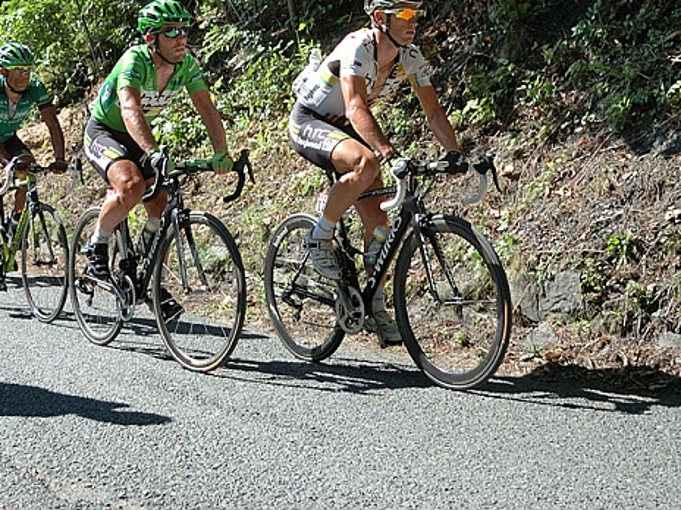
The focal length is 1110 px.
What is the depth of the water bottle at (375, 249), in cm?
664.8
